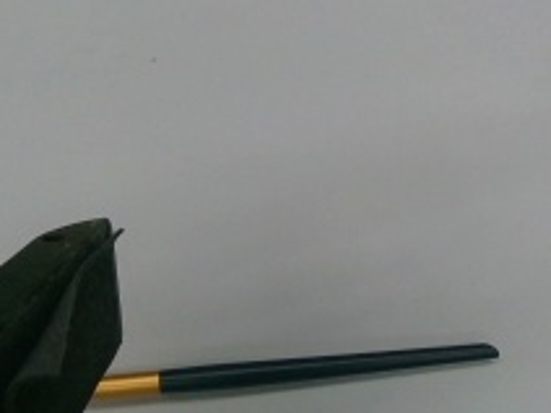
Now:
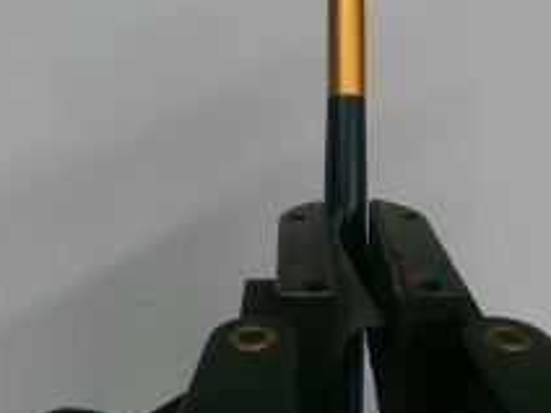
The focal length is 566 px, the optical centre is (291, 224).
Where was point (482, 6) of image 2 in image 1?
[544, 187]
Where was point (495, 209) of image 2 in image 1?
[521, 382]
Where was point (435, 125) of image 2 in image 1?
[478, 290]
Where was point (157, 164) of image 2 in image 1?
[222, 275]
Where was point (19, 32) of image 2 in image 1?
[138, 139]
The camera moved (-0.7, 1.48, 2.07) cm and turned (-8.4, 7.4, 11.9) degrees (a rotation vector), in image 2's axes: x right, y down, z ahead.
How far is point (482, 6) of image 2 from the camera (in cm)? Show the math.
Same point in image 1: (544, 187)
Lens distortion: small
Corrected for the turn = (544, 187) rotated by (8.4, -7.4, -11.9) degrees = (445, 63)
Parallax in y = 63 - 6 = 57 px
Pixels from centre = 63 - 224 = -161 px
Depth = (focal length × move down - pixels from centre × move ahead) / parallax = (566 × 1.48 - (-161) × 2.07) / 57 = (837.68 - (-333.27)) / 57 = 1170.95 / 57 = 20.5 cm
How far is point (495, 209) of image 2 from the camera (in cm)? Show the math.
Same point in image 1: (521, 382)
Lens distortion: small
Corrected for the turn = (521, 382) rotated by (8.4, -7.4, -11.9) degrees = (453, 251)
Parallax in x = 453 - 495 = -42 px
Pixels from centre = 453 - 291 = 162 px
Depth = (focal length × move right - pixels from centre × move ahead) / parallax = (566 × (-0.7) - 162 × 2.07) / (-42) = (-396.2 - 335.34) / (-42) = -731.54 / (-42) = 17.4 cm
